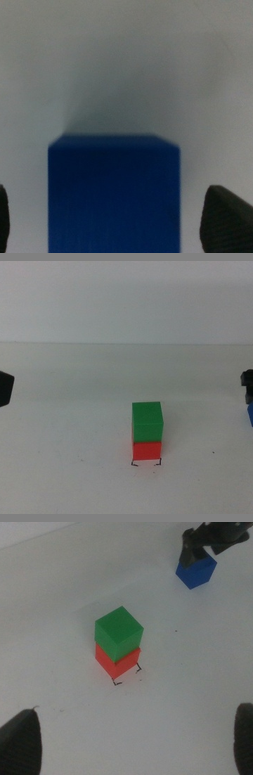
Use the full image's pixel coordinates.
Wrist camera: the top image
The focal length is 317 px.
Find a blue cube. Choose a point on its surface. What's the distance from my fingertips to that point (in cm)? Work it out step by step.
Where the fingertips would meet: pixel (101, 213), depth ≈ 11.9 cm
Blue cube: pixel (113, 193), depth ≈ 11.3 cm
Ahead = object depth − fingertip depth = 11.3 − 11.9 = -0.6 cm
Right of the fingertips ≈ 0.4 cm
Down from the fingertips ≈ -0.9 cm
Distance = √(ahead² + right² + down²) = √((-0.6)² + 0.4² + (-0.9)²) = 1.2 cm
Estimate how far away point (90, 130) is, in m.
0.162
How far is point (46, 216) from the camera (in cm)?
16.6
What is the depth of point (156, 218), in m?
0.114
